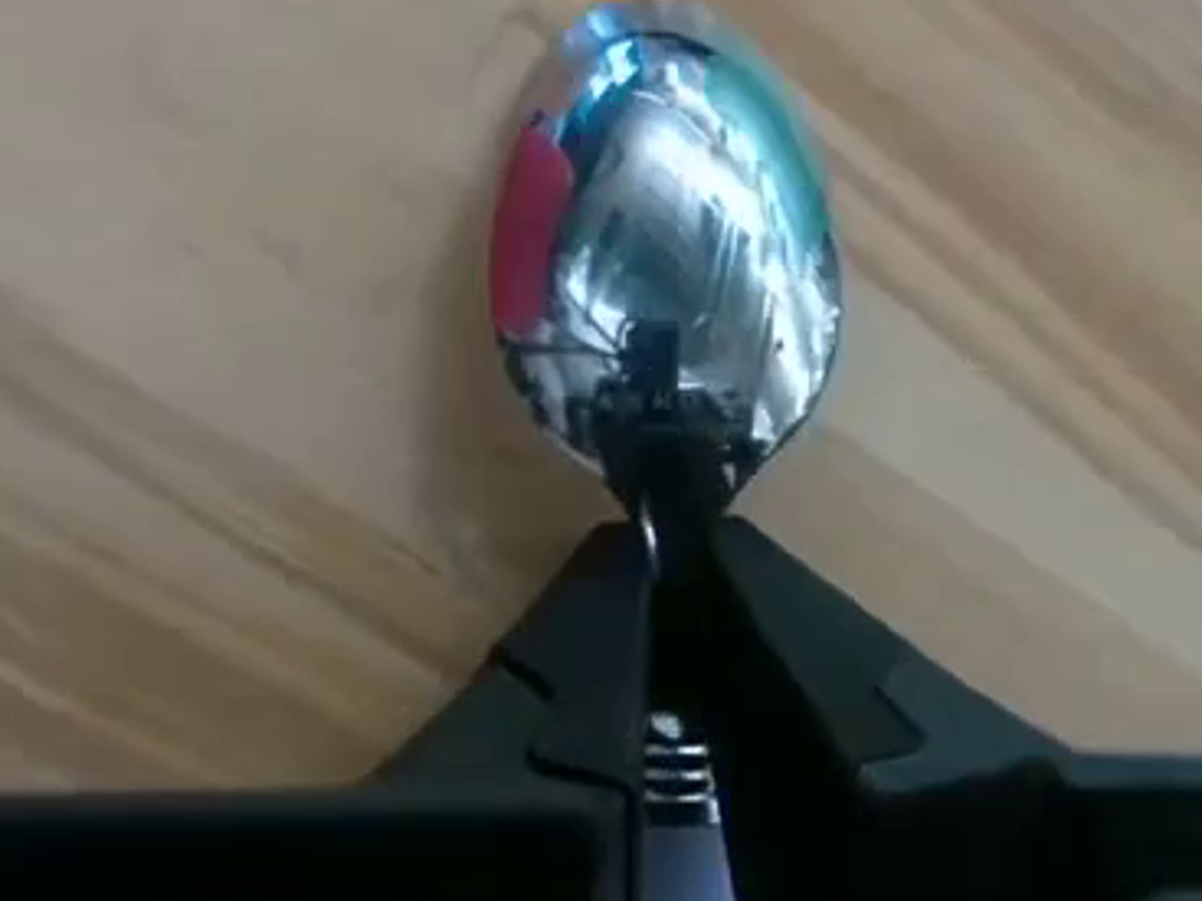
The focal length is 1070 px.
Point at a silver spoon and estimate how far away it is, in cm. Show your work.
Location: (666, 253)
Endpoints: (497, 214), (839, 271)
Apparent span = sqrt((839 - 497)^2 + (271 - 214)^2) = 347 px
Real span: about 3.4 cm
Distance = focal length * real span / apparent span = 1070 * 3.4 / 347 = 10.5 cm
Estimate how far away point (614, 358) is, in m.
0.100
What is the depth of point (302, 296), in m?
0.106
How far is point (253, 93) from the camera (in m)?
0.106
